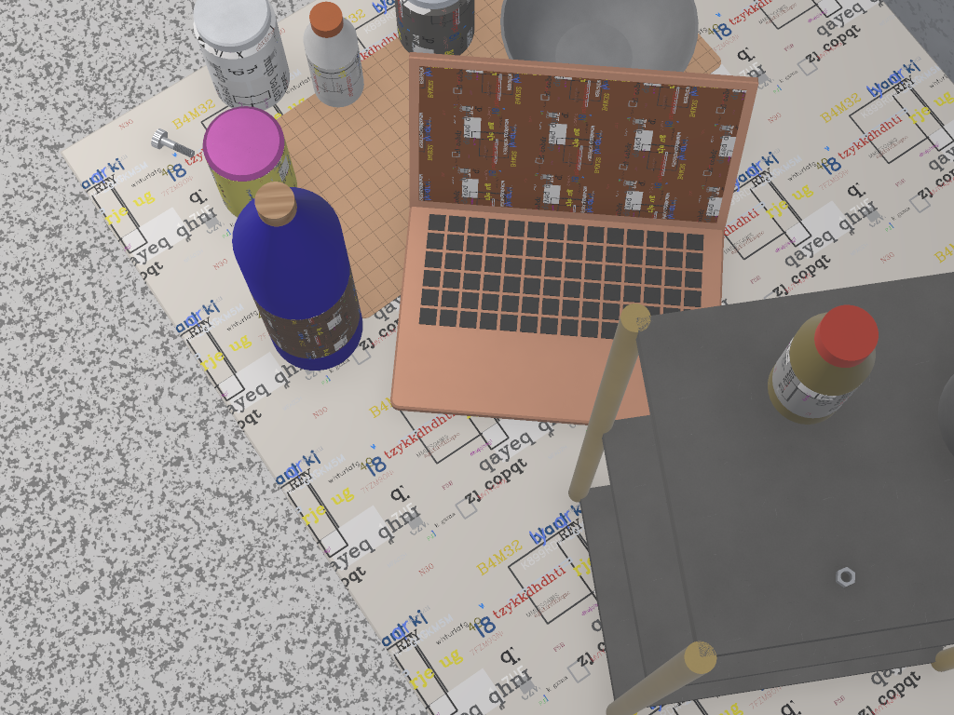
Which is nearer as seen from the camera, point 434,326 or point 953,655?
point 953,655

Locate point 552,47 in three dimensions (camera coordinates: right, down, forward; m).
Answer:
(0.076, -0.310, 1.507)

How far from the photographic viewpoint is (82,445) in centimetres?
206.7

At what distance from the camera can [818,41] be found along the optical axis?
1.52 meters

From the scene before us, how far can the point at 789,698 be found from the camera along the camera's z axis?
4.373ft

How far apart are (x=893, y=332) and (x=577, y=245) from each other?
582mm

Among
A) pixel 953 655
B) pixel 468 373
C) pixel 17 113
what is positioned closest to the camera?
pixel 953 655

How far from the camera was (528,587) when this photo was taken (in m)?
1.36

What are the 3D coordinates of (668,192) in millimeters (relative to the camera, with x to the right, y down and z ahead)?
(179, -154, 1410)

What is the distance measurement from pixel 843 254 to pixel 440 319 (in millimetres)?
393

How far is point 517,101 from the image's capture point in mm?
1336

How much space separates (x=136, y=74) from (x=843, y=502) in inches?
63.85

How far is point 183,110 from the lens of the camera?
149.4cm

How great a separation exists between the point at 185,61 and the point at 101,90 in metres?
0.13

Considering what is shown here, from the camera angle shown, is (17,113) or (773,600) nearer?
(773,600)

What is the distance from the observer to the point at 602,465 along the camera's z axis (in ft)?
4.57

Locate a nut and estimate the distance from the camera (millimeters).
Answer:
(849,573), 841 millimeters

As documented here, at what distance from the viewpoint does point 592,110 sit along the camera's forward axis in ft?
4.39
